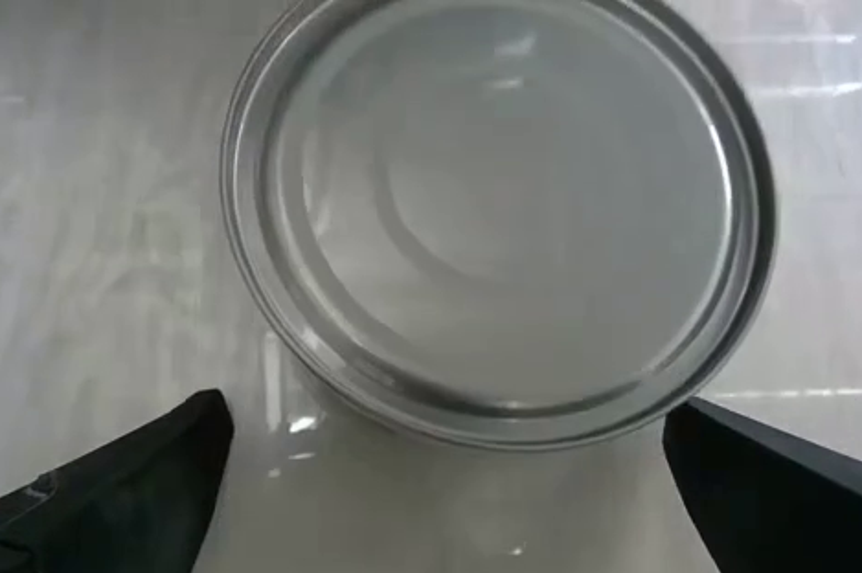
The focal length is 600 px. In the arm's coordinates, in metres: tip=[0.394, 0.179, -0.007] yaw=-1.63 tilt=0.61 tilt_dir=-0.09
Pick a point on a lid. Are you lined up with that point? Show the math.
Lid: pixel (499, 171)
Where the gripper would land if lowered vertically: (460, 430)
Offset right in the image ≈ 0.003 m
Offset up in the image ≈ 0.036 m
Image right, in the arm's axes = (cos(yaw), sin(yaw)) = (cos(-1.63), sin(-1.63)) = (-0.059, -0.998)
Image up, in the arm's axes = (-sin(yaw), cos(yaw)) = (0.998, -0.059)
Move = offset right × image right + offset up × image up = 0.003 × (-0.059, -0.998) + 0.036 × (0.998, -0.059) = (0.036, -0.005) m
New position = tip + move = (0.394, 0.179) + (0.036, -0.005) = (0.430, 0.174) m
Distance to move = √(0.036² + (-0.005)²) = 0.036 m
Lined up (within 0.02 m)? 0.036 ≥ 0.02, so no
